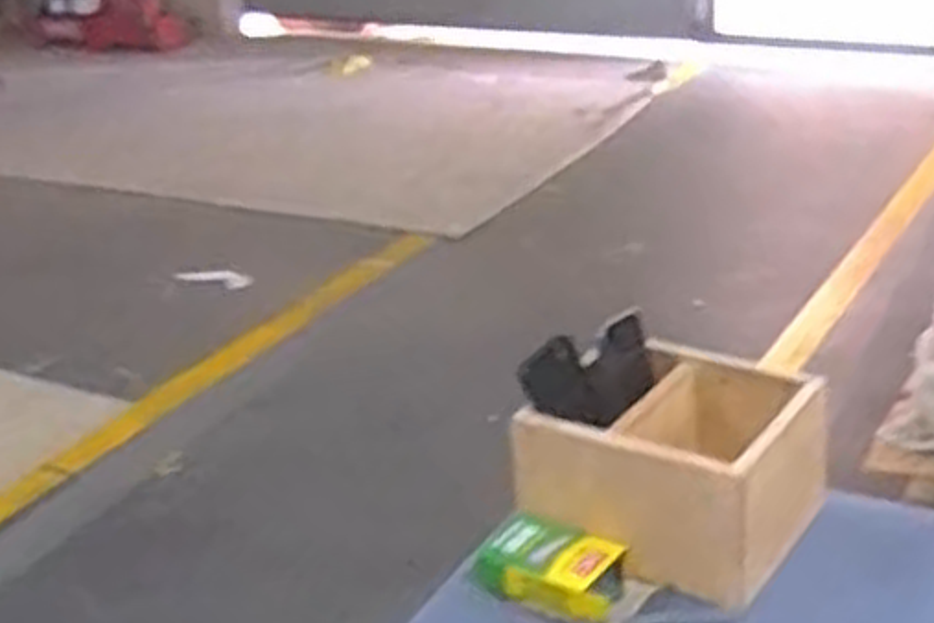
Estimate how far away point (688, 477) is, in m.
1.10
